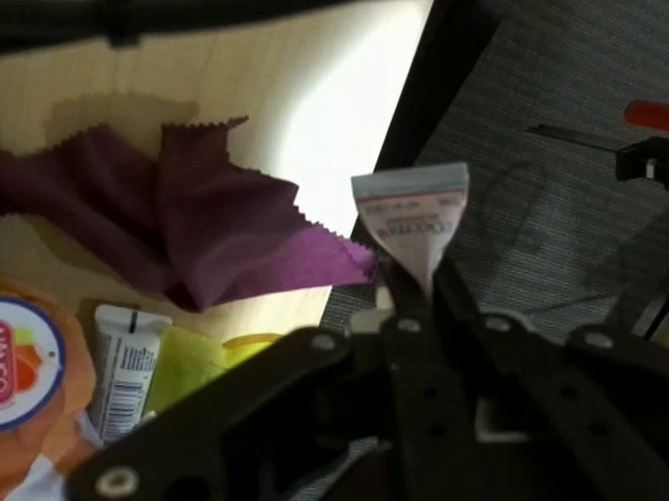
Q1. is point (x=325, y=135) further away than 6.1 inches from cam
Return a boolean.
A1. true

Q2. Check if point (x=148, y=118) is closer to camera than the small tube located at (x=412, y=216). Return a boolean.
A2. false

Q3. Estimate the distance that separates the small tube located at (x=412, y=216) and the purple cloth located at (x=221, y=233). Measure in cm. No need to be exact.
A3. 11

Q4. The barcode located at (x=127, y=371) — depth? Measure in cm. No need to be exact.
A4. 25

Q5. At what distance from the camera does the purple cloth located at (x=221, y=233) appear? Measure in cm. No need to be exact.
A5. 24

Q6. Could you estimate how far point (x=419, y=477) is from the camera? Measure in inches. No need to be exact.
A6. 3

